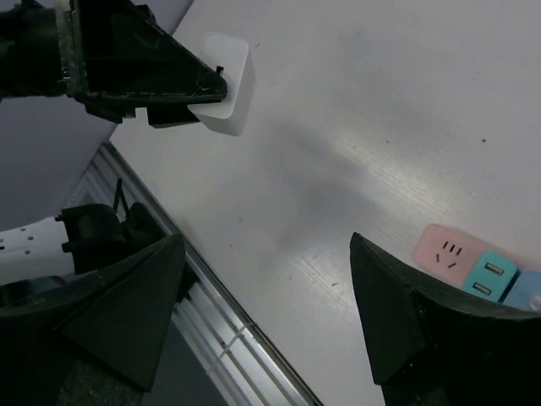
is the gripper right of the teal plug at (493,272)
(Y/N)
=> N
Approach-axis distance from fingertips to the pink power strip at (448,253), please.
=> 8.3 centimetres
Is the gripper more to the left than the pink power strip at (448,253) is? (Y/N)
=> Y
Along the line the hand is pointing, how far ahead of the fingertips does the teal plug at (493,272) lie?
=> 4.1 centimetres
